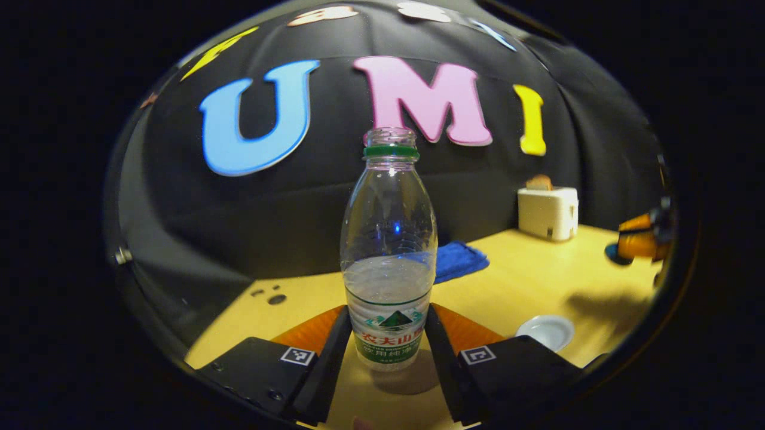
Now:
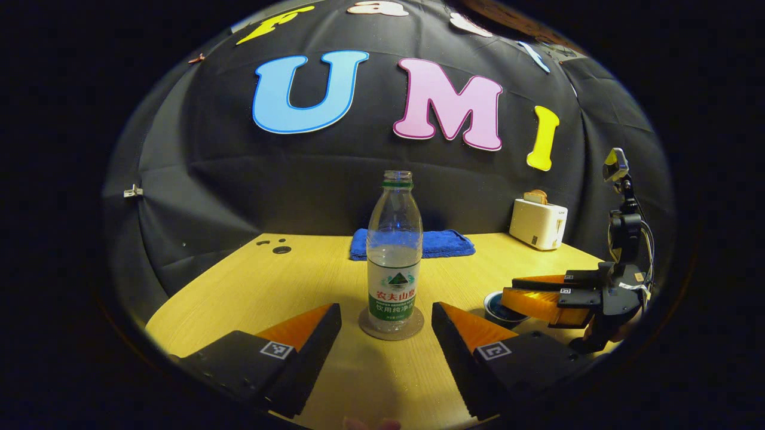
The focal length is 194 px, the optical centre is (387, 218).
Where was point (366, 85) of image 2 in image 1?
[321, 97]
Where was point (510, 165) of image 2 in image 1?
[505, 156]
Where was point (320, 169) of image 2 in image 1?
[293, 204]
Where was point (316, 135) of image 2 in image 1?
[279, 168]
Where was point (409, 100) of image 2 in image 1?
[376, 105]
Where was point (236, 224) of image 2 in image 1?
[226, 276]
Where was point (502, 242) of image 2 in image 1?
[514, 242]
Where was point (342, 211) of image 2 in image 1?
[331, 247]
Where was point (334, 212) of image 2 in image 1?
[323, 250]
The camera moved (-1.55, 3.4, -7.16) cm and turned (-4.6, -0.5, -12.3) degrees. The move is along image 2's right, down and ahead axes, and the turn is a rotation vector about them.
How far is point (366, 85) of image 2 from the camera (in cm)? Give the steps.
In image 1: (321, 97)
Lens distortion: too large to triangulate
Depth ≈ 35.9 cm
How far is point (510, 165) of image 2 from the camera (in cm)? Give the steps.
In image 1: (505, 156)
Lens distortion: too large to triangulate
Depth ≈ 50.3 cm
